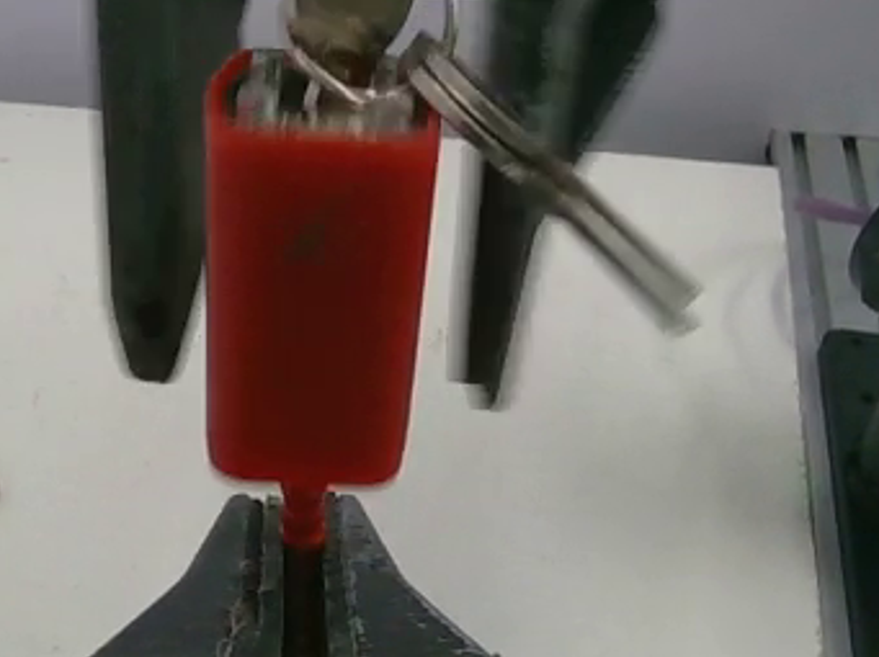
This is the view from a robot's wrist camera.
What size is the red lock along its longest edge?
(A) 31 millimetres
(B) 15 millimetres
A
